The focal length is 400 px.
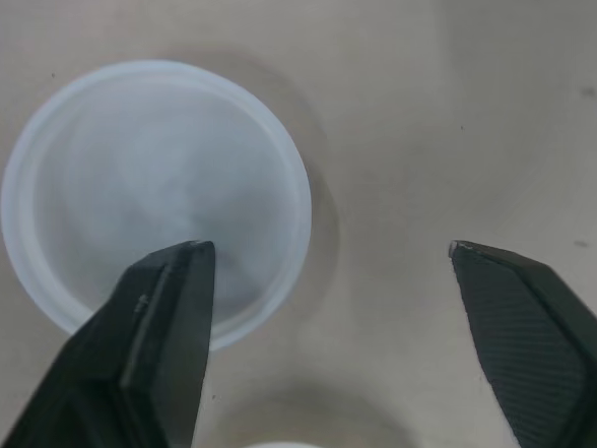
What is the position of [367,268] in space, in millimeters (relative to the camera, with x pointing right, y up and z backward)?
(20, -13, -116)

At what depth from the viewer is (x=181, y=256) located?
0.259 ft

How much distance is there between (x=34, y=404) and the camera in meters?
0.06

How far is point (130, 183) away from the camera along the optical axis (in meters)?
0.10

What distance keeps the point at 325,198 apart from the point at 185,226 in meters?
0.04

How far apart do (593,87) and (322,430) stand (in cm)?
13.3

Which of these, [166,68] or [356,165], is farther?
[356,165]

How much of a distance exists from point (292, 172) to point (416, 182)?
1.50 inches

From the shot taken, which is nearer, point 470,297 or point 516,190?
point 470,297

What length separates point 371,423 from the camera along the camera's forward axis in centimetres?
11.7

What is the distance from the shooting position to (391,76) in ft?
0.40

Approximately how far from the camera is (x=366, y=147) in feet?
0.39

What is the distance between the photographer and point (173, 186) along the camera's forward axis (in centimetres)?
10.5

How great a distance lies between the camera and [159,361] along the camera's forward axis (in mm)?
60

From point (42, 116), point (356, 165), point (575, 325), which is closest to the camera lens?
point (575, 325)

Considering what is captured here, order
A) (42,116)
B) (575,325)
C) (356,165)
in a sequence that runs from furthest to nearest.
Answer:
(356,165)
(42,116)
(575,325)

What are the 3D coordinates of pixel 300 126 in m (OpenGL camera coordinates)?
(0.000, 0.028, -0.116)

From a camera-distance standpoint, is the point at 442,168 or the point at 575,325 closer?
the point at 575,325

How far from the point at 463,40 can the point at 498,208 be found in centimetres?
5.3

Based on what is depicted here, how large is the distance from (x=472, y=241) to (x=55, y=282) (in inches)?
4.39

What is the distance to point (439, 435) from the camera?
0.387 ft

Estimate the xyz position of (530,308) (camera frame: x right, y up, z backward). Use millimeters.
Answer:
(41, -15, -71)

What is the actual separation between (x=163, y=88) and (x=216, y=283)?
2.04 inches
